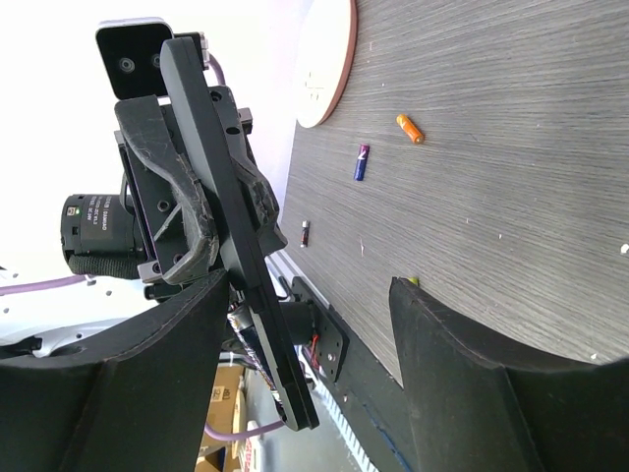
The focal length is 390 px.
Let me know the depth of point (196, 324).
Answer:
roughly 10.8 cm
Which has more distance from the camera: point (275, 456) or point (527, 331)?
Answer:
point (275, 456)
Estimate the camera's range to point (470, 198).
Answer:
roughly 30.3 cm
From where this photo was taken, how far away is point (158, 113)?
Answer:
roughly 19.7 cm
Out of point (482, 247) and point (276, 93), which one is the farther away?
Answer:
point (276, 93)
